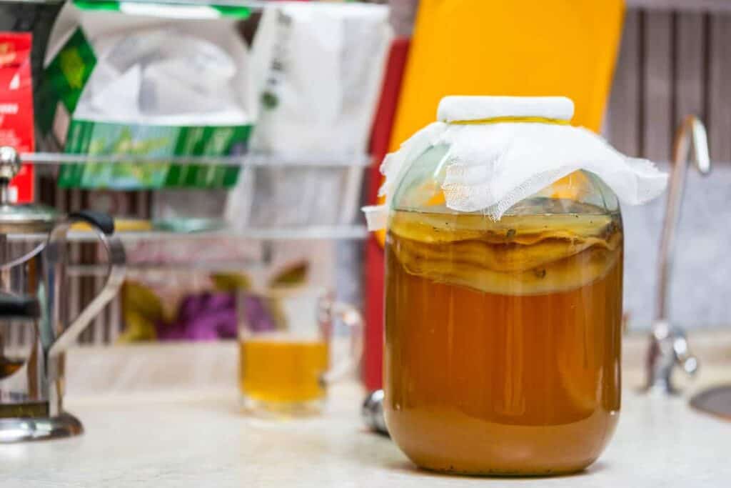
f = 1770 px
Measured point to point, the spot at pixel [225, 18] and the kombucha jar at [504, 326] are 0.42m apart.
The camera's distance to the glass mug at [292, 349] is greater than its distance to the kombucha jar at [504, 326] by 0.26m.
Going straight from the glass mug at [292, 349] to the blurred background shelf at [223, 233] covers 0.12m.
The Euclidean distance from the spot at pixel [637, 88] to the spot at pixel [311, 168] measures 0.40m.
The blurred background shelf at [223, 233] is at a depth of 1.49m.
